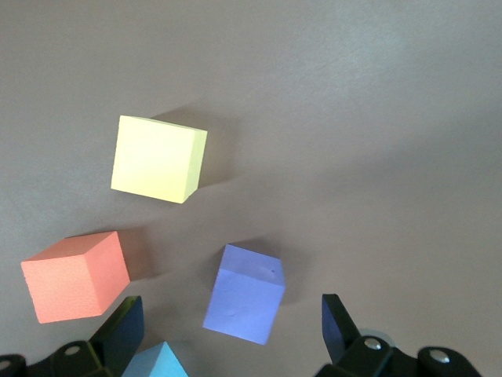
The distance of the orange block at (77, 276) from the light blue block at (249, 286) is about 151 millimetres.
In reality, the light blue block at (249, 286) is 60 millimetres wide.
